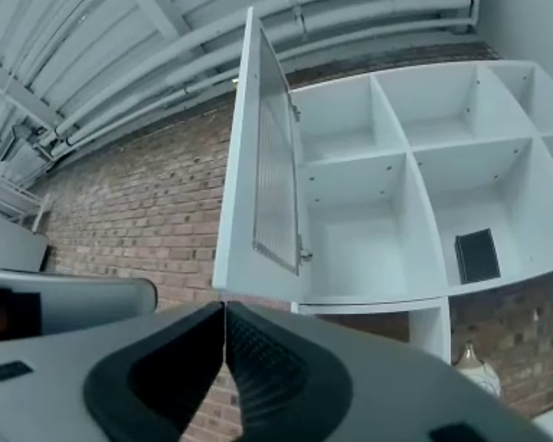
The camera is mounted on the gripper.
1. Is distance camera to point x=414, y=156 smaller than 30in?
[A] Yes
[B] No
[A]
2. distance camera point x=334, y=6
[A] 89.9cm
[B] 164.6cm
[A]
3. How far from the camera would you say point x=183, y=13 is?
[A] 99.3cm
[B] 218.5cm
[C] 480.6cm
[A]
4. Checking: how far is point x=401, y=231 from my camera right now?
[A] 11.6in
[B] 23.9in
[B]
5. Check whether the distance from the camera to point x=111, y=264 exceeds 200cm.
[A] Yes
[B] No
[B]
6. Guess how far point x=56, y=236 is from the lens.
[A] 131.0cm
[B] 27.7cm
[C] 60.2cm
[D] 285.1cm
[A]
